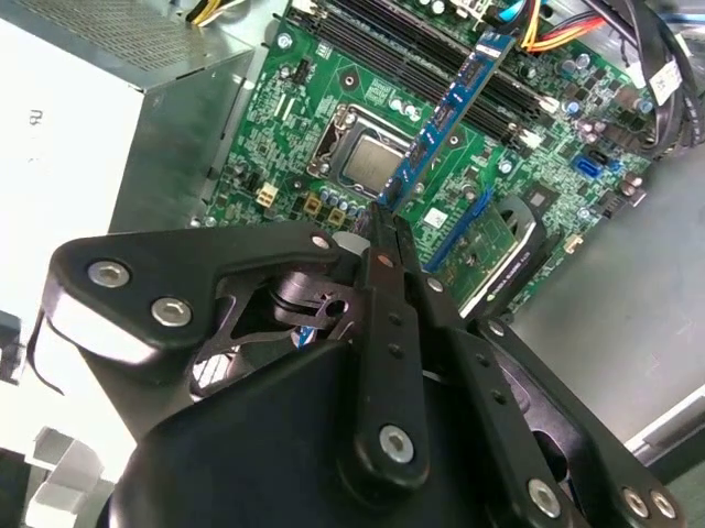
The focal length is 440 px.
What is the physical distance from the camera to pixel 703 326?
21.1 cm

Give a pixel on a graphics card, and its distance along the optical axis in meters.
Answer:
(501, 237), 0.247 meters

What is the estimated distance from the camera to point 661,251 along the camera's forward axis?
9.80 inches

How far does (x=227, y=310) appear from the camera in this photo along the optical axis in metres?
0.098

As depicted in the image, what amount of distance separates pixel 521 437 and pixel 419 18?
230 millimetres

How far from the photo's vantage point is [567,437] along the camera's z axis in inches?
3.84

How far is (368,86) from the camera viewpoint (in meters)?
0.262

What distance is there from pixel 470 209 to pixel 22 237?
0.242 metres

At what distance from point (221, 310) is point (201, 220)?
24.2 centimetres

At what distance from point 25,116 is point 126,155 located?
0.032 m

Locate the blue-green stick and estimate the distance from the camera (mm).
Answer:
[451,105], 180 mm

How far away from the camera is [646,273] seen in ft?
0.827

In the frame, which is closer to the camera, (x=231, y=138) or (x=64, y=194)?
(x=64, y=194)

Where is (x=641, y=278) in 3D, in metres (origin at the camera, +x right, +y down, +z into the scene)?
(0.171, 0.011, 0.254)

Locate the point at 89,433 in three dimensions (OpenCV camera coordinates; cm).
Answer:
(-4.5, 3.0, 7.5)

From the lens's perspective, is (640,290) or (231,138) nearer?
(640,290)

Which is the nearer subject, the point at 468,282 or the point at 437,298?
the point at 437,298

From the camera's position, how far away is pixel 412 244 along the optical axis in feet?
0.507

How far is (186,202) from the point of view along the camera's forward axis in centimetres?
27.8
